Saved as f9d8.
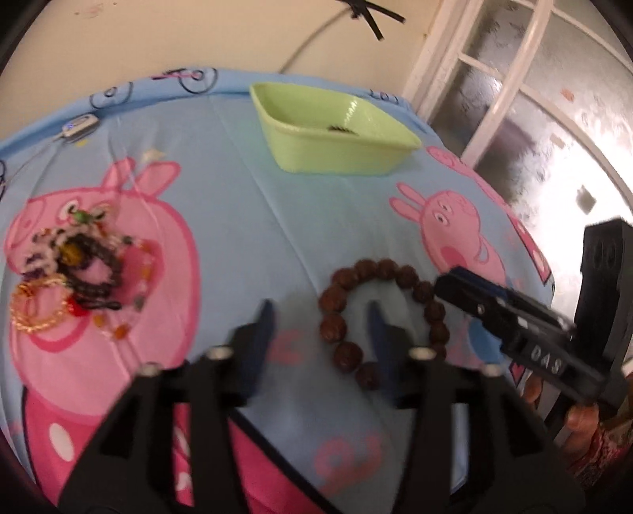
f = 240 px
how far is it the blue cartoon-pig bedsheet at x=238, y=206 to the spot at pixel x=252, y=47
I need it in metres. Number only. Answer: 0.368
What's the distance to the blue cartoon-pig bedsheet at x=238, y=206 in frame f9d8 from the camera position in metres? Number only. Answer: 0.176
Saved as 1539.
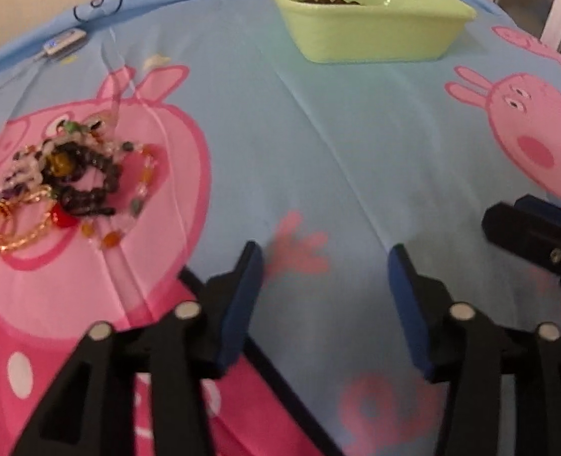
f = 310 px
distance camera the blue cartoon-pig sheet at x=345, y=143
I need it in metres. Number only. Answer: 0.164
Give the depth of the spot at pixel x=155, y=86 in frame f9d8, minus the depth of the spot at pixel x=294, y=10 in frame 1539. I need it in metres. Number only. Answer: 0.083
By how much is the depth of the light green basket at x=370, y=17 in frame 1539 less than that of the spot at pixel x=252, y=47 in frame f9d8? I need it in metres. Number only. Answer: 0.147
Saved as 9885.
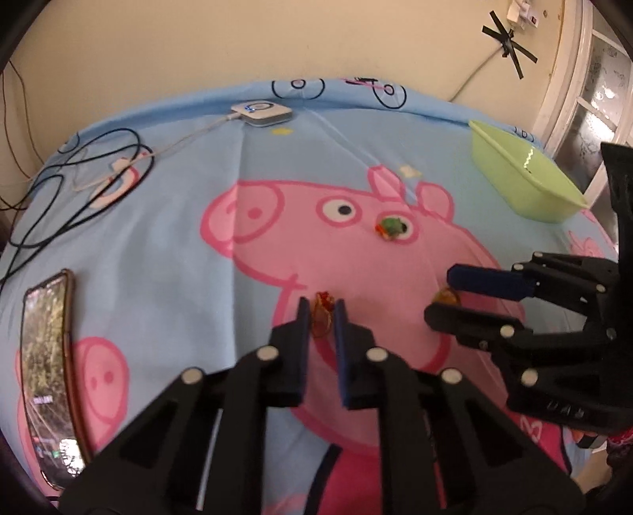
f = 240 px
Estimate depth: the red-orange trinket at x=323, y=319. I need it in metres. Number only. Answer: 0.123
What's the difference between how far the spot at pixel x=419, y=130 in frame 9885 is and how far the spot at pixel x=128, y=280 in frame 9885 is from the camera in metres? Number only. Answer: 0.191
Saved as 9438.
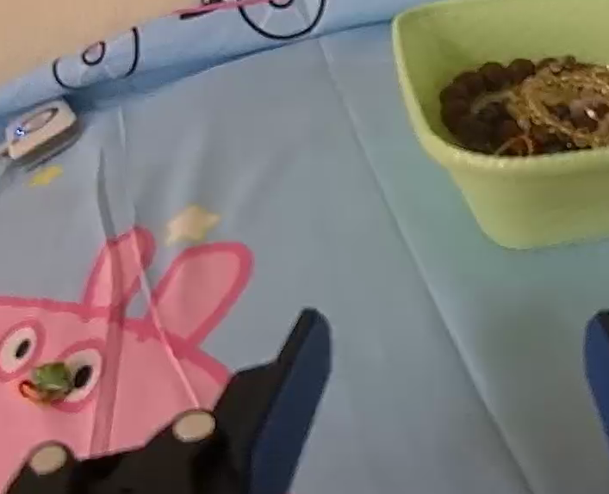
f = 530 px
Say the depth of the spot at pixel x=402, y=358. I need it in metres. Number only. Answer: 0.167
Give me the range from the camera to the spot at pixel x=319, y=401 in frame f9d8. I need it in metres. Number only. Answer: 0.107
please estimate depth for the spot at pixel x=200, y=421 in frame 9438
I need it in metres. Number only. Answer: 0.084
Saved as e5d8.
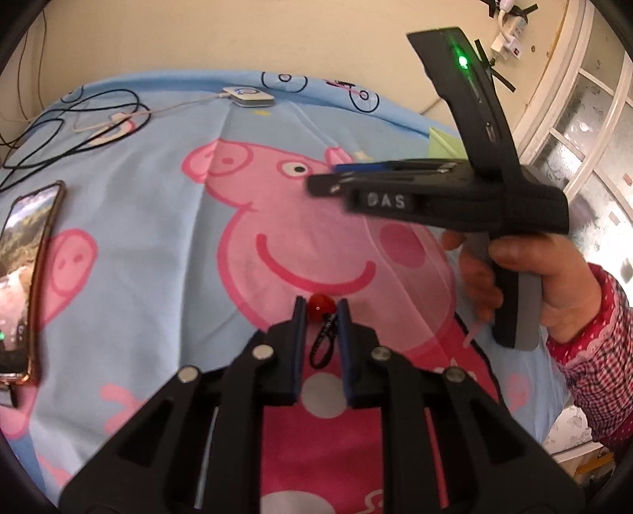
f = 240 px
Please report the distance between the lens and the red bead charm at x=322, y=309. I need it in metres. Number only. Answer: 0.123
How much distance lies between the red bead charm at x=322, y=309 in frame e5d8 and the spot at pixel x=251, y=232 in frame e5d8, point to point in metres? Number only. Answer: 0.067
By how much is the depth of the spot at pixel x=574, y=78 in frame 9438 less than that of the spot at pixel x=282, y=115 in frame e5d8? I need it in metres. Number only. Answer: 0.068
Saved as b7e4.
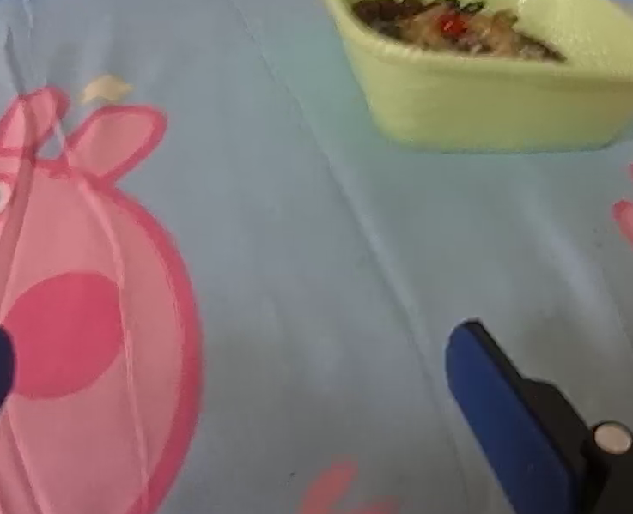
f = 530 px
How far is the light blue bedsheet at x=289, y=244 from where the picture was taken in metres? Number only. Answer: 0.182
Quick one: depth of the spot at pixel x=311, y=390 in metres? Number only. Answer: 0.148
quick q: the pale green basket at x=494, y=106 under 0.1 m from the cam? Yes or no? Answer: No
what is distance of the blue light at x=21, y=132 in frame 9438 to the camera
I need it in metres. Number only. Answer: 0.372
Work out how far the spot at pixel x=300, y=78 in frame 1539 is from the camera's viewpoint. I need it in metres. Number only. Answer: 0.201
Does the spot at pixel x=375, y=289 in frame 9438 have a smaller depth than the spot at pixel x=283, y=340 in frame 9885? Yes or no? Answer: No
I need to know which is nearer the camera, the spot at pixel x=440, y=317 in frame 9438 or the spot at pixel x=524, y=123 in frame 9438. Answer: spot at pixel x=440, y=317 in frame 9438
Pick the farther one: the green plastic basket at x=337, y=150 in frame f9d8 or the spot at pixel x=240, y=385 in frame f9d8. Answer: green plastic basket at x=337, y=150 in frame f9d8
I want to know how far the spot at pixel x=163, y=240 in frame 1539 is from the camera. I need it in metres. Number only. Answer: 0.135
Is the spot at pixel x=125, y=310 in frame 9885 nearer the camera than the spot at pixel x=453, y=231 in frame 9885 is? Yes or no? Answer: Yes
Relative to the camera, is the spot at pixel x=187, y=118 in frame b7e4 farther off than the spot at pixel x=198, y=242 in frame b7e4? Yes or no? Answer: Yes
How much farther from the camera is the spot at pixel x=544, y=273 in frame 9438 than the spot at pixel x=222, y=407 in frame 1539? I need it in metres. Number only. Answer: 0.077
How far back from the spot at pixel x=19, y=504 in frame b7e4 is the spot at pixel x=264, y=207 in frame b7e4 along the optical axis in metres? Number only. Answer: 0.081
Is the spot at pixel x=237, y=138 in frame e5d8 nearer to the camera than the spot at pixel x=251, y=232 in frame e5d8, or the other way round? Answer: spot at pixel x=251, y=232 in frame e5d8
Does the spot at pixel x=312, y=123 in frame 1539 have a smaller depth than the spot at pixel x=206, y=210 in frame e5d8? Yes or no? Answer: No
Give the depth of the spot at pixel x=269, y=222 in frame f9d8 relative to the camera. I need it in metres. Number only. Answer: 0.174
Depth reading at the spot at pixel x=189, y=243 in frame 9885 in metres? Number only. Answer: 0.148
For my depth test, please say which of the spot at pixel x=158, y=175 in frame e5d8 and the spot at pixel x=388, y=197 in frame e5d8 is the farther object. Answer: spot at pixel x=158, y=175 in frame e5d8
